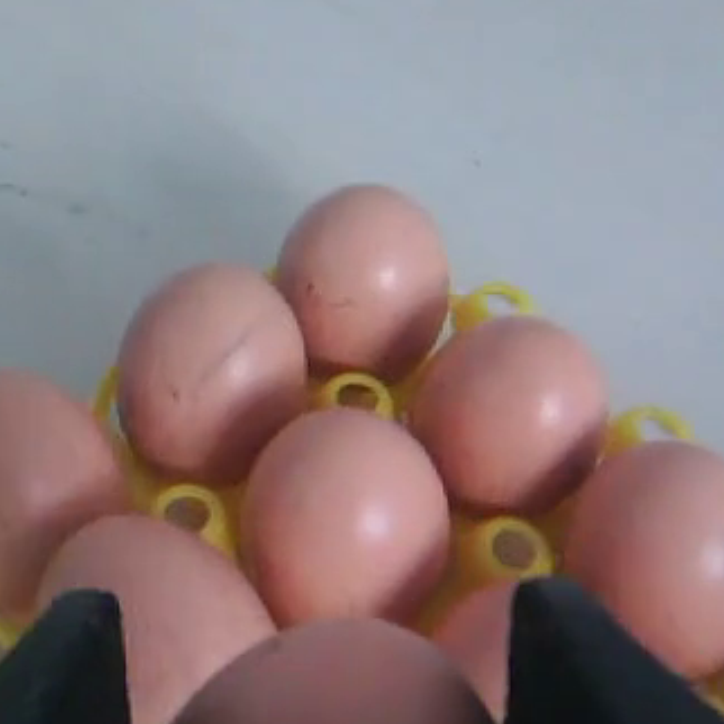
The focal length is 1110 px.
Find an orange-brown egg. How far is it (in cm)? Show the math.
Location: (345, 504)
Edge pixels: (242, 519), (447, 511)
Size in the image = √((447 - 242)² + (519 - 511)²) = 205 px
True size ≈ 4.0 cm
Depth = focal length × true size / size in the image = 1110 × 4.0 / 205 = 21.7 cm
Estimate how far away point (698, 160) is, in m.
0.362
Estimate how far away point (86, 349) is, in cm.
31.0
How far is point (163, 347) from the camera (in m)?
0.229
